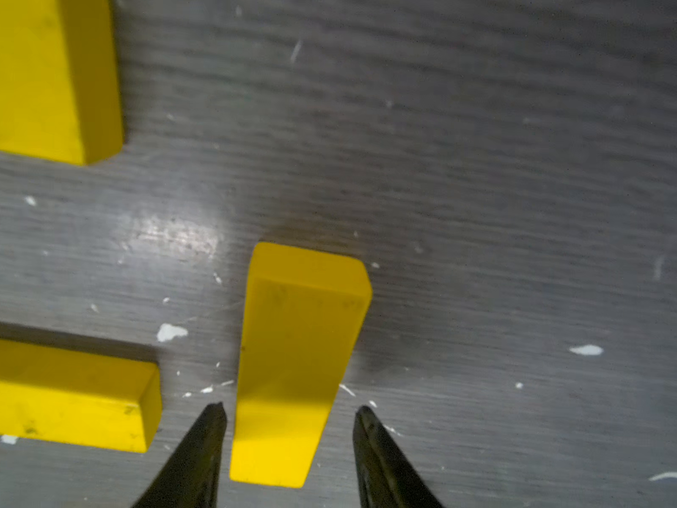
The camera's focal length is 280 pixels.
1. How big is the sideways gap from the hand to the yellow bar seen at x=11, y=67, and which way? Round it.
5 cm to the left
2. whats the distance gripper tips -> the block seen at x=307, y=302
Round it.
approximately 5 cm
3. Along the gripper frame's vertical axis, how far is the yellow bar seen at x=11, y=67 from where the gripper points? Round it.
9 cm up
